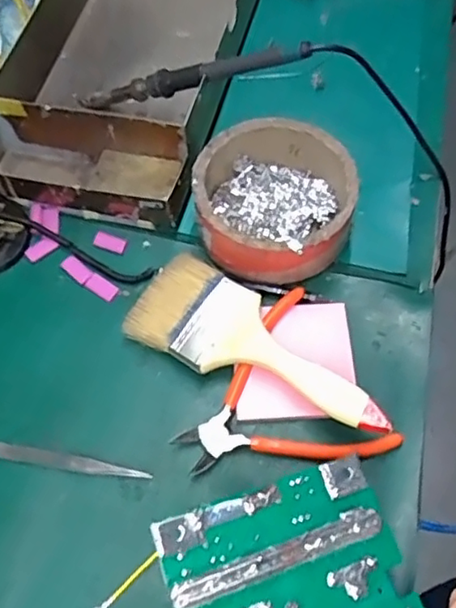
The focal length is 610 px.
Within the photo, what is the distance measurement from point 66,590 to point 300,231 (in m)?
0.30

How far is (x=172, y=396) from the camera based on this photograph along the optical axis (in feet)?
1.46

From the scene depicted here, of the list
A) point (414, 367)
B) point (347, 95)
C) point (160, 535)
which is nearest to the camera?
point (160, 535)

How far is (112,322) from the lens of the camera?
0.47m

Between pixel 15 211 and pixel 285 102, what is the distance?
0.26m

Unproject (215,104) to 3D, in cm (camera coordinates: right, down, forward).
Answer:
(-1.0, -17.1, 52.6)

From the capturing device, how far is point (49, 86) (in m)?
0.55

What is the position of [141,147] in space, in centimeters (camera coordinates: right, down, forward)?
(-6.7, -12.2, 48.4)

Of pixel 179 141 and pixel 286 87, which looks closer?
pixel 179 141

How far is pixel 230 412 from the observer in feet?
1.39

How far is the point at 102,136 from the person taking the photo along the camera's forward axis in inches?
19.18

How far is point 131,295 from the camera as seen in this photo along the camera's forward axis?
1.569 ft

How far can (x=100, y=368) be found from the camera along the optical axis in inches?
18.08

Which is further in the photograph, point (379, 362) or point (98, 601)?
point (379, 362)

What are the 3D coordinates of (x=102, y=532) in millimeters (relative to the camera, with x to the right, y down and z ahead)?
(-81, 148, 407)

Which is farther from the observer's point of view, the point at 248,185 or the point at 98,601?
the point at 248,185

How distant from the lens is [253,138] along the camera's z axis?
49.4 centimetres

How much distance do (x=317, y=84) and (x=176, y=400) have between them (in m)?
0.32

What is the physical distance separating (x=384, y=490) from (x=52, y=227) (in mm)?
319

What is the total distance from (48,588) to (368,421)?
0.23m

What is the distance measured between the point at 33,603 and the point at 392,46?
56.0 centimetres

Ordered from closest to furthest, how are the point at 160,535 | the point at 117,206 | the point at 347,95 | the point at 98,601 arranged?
the point at 160,535 < the point at 98,601 < the point at 117,206 < the point at 347,95

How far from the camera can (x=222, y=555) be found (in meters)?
0.33
